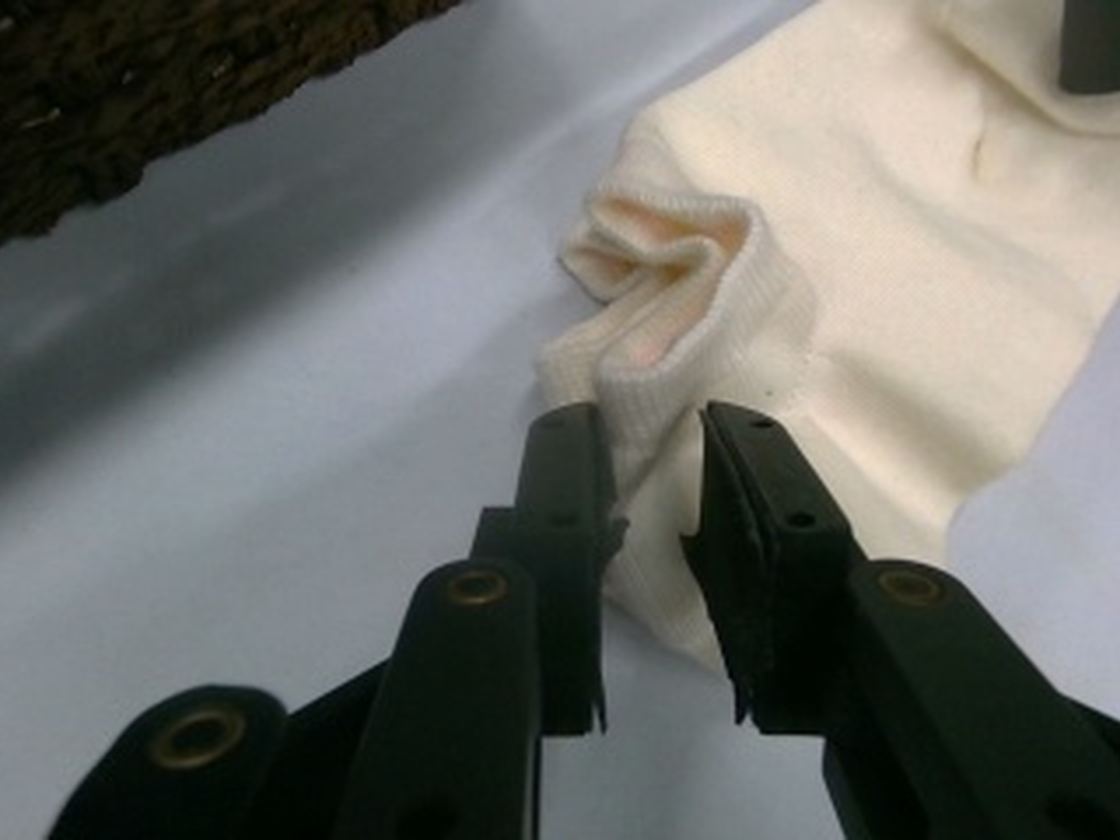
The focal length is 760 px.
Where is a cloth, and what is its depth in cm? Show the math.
Position in the image: (873, 215)
Opposite edges: (613, 167), (1035, 429)
Size in pixels = sqrt((1035 - 613)^2 + (429 - 167)^2) = 497 px
Actual size ≈ 8.2 cm
Depth = focal length * actual size / size in pixels = 760 * 8.2 / 497 = 12.5 cm
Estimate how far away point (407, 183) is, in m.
0.13
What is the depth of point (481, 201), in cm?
13.4
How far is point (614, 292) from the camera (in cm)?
11.9
